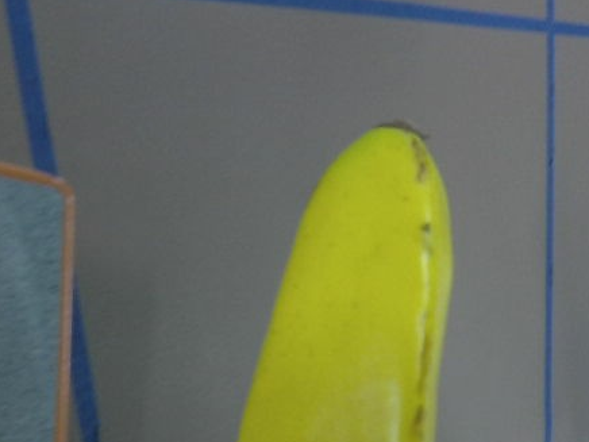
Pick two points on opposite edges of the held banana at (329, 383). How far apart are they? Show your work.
True size ≈ 3.6 cm
Opposite edges: (256, 375), (437, 395)
Apparent size = sqrt((437 - 256)^2 + (395 - 375)^2) = 182 px
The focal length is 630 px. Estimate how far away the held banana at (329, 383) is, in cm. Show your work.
Distance from the camera = focal length * true size / apparent size = 630 * 3.6 / 182 = 12.5 cm
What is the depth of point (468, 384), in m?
0.48
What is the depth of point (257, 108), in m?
0.34
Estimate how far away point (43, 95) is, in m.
0.27
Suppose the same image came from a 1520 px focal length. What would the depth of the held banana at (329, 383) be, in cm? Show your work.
Distance from the camera = focal length * true size / apparent size = 1520 * 3.6 / 182 = 30.1 cm
